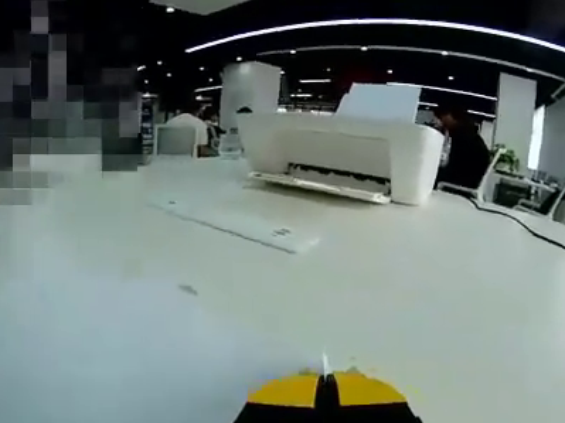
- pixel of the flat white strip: x=237, y=222
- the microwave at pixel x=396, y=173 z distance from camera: no microwave visible
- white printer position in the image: x=346, y=157
